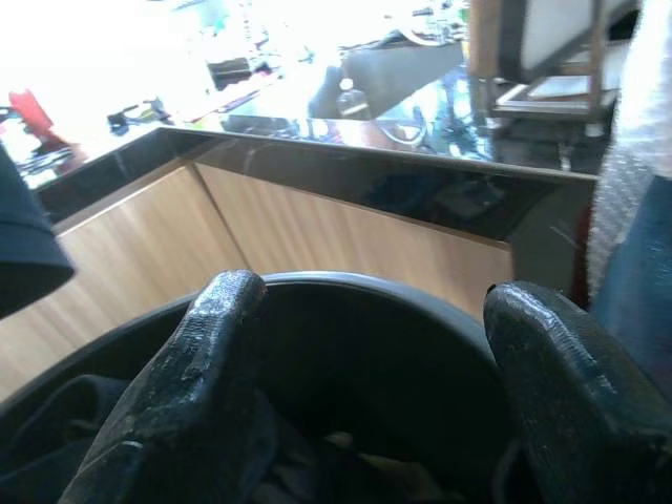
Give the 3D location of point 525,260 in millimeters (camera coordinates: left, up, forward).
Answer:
(-207, -12, 479)

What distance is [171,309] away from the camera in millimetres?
230

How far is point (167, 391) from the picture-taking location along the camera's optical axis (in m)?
0.06

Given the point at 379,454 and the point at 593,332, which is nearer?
the point at 593,332

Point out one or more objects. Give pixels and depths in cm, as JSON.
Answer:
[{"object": "clothes", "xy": [314, 462], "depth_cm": 22.2}]

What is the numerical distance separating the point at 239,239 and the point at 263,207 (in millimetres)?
370

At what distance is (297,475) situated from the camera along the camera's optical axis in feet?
0.69

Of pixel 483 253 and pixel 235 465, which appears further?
pixel 483 253

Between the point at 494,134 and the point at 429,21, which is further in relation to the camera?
the point at 429,21

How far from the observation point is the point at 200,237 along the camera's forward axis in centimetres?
136.8

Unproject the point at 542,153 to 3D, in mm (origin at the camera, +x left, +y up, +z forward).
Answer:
(-194, 93, 410)

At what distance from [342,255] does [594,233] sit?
0.55 meters

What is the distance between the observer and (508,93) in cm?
48.1

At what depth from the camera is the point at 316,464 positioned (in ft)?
0.73

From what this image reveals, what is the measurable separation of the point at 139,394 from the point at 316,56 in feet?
4.70

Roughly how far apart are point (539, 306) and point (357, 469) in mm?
201

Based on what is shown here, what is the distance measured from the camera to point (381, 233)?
69.7 cm

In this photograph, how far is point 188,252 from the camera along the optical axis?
135.5 cm
